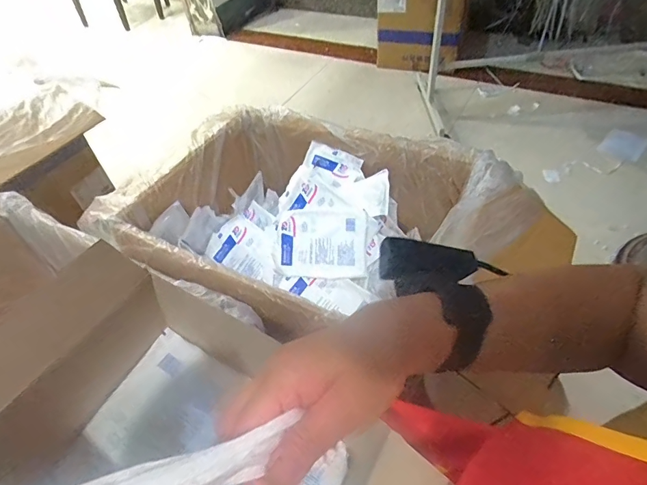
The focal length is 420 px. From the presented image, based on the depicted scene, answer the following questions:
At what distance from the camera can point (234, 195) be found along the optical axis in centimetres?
99.9

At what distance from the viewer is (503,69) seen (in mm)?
2164

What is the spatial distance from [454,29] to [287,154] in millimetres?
1351

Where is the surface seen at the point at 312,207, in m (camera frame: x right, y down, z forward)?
(-0.020, -0.067, 0.789)

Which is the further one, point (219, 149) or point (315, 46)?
point (315, 46)

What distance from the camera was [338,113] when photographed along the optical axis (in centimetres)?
203.6

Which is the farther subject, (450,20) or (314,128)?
(450,20)

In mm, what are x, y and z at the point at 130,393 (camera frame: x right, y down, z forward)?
(-213, 167, 459)

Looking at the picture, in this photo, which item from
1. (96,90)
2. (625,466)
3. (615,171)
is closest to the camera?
(625,466)

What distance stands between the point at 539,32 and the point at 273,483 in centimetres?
287.8

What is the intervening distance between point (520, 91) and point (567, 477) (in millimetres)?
2272

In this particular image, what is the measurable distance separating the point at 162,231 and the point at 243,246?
0.162 metres

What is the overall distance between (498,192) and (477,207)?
6.5 cm

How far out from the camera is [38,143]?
101.8 cm

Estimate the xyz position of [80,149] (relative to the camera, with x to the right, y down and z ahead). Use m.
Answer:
(-0.743, -0.283, 1.273)

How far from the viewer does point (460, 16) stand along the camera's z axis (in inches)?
72.51

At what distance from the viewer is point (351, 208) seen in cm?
76.8

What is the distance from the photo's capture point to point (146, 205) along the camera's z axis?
0.786m

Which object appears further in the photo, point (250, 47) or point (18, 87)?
point (250, 47)

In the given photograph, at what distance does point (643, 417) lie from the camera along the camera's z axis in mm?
251

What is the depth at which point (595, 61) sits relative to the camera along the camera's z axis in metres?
2.293

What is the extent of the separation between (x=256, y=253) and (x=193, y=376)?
41.8 cm

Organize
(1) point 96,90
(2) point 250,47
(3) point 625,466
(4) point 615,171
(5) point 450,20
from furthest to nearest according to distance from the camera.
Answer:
(2) point 250,47 > (5) point 450,20 > (4) point 615,171 > (1) point 96,90 > (3) point 625,466
